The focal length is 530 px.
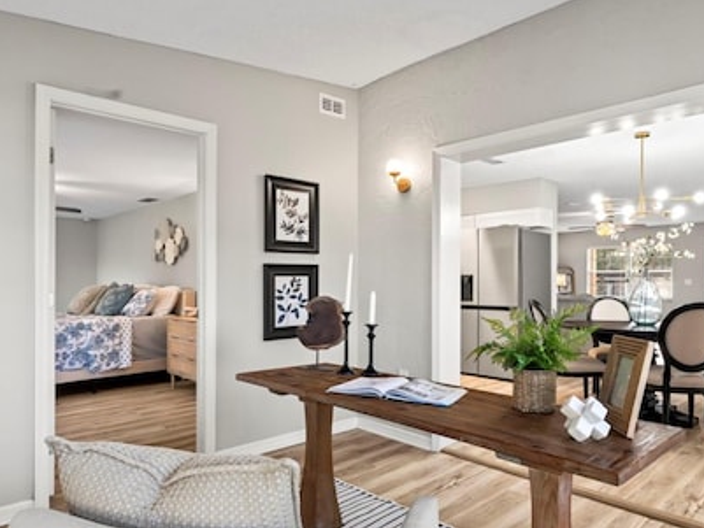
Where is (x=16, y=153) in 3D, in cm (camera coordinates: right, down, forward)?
(-166, -54, 271)

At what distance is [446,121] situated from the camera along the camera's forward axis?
134 inches

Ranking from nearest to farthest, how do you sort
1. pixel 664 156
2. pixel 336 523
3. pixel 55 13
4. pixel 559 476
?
pixel 559 476 < pixel 336 523 < pixel 55 13 < pixel 664 156

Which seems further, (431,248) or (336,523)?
(431,248)

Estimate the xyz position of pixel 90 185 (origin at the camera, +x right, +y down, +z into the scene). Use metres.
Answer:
(-3.20, -0.96, 6.67)

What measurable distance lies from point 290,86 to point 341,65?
40 centimetres

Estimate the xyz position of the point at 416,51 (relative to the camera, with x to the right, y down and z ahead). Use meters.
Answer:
(0.42, -1.33, 3.35)

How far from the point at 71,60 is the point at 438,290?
247 centimetres

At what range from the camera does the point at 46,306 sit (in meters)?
2.75

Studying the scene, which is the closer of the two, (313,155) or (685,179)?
(313,155)

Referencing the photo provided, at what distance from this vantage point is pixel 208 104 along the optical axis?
336 cm

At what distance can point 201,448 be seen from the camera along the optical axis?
10.6 feet

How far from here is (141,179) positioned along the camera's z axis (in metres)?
6.35

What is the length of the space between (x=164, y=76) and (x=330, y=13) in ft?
3.56

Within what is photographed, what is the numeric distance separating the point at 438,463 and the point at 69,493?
8.51ft

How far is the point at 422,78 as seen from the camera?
3562 mm

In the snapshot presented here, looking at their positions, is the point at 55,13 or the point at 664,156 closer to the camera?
the point at 55,13

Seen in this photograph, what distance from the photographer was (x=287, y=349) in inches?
144

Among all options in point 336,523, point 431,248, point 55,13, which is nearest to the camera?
point 336,523

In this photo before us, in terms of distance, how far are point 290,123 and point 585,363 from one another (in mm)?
3084

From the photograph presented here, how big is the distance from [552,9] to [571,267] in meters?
9.62

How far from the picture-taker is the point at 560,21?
9.08ft

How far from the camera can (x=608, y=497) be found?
2.63m
